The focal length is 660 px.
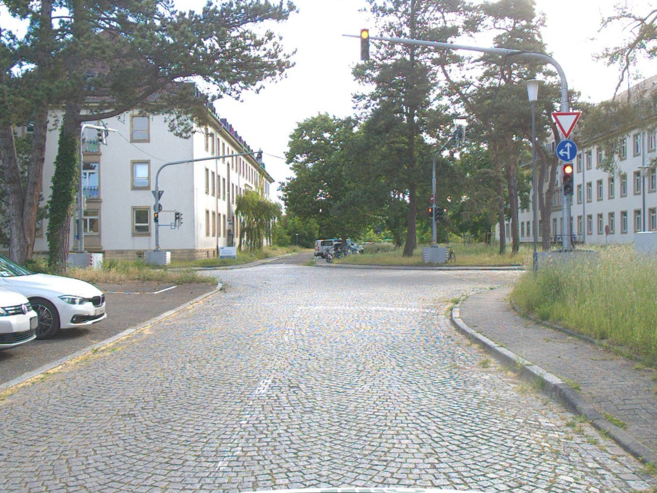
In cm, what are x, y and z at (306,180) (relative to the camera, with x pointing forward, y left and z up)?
(5880, 198, 559)

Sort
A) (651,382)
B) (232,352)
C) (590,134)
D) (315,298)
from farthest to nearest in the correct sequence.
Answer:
(590,134), (315,298), (232,352), (651,382)

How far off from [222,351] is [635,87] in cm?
2056

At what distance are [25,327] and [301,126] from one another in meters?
53.4

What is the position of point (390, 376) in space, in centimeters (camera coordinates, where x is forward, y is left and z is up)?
(770, -72, -144)

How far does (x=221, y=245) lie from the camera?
210 ft

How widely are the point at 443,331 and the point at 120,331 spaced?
6.03 metres

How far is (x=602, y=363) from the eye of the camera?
7.86m

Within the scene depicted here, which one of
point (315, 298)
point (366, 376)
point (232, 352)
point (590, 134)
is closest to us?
point (366, 376)

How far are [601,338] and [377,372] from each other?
11.5 ft

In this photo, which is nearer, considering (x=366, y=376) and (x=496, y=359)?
(x=366, y=376)

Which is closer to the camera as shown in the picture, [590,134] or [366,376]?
[366,376]

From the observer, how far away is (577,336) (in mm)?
9865

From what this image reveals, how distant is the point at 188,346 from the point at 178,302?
7991 mm

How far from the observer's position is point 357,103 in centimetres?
4776

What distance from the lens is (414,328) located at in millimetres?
12227

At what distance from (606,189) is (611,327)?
2621 inches

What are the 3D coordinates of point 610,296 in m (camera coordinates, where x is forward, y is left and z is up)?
(10.07, -4.30, -0.72)

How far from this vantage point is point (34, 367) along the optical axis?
29.4 ft

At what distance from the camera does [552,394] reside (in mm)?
6946

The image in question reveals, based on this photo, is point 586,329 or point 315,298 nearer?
point 586,329

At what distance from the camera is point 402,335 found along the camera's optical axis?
1139 centimetres

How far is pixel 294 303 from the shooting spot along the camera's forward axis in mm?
17097
